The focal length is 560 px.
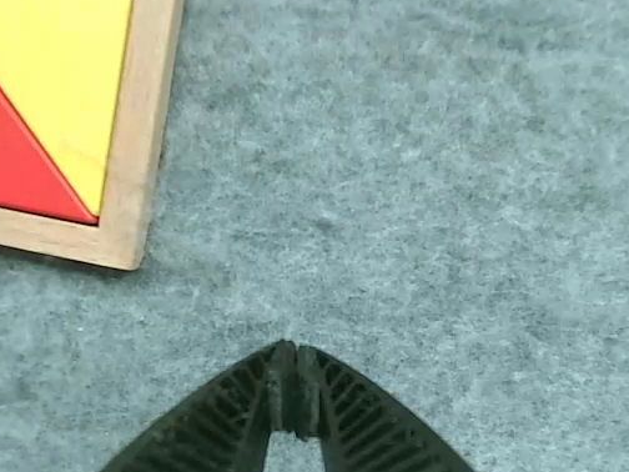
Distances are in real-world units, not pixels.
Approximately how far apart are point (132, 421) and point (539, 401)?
0.393ft

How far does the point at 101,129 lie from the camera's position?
14.9 centimetres

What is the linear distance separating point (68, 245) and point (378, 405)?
0.311ft

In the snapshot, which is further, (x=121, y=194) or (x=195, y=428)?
(x=121, y=194)

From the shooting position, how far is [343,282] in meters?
0.160

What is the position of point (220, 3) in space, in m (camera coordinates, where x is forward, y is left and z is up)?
(0.152, 0.025, 0.061)

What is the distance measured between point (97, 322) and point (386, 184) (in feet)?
0.298

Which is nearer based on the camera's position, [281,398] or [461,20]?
[281,398]

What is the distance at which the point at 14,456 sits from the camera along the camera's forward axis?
0.548ft

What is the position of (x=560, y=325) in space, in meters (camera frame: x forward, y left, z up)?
(0.160, -0.071, -0.026)

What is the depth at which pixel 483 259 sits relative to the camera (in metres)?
0.158

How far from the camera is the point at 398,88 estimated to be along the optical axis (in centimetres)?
15.4

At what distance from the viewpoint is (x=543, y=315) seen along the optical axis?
0.160 metres

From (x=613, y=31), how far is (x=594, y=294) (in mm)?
72

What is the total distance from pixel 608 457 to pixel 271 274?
0.116 metres

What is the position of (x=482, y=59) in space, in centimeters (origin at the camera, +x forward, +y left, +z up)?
(15.2, -4.5, 4.8)

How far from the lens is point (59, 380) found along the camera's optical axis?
0.164 m

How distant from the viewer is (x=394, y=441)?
0.095 metres

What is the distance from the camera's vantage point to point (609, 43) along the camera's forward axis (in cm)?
15.1

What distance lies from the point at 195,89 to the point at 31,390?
0.098 m

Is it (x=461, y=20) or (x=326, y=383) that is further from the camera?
(x=461, y=20)
